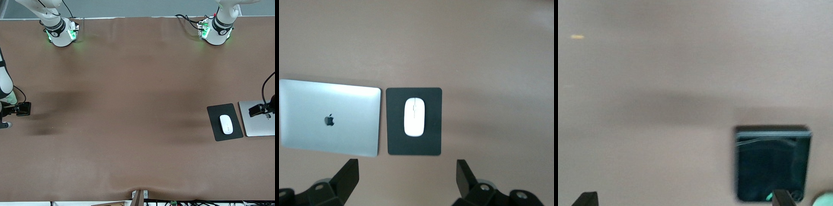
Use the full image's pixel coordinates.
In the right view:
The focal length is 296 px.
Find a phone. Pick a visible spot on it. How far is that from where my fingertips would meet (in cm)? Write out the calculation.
Where the fingertips would meet: pixel (685, 195), depth ≈ 16.4 cm
Phone: pixel (772, 162), depth ≈ 28.4 cm
Forward = object depth − fingertip depth = 28.4 − 16.4 = 12.0 cm
Right of the fingertips ≈ 7.5 cm
Down from the fingertips ≈ 1.1 cm
Distance = √(forward² + right² + down²) = √(12.0² + 7.5² + 1.1²) = 14.2 cm
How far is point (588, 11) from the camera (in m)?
0.253
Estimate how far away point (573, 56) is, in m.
0.267
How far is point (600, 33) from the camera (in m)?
0.259
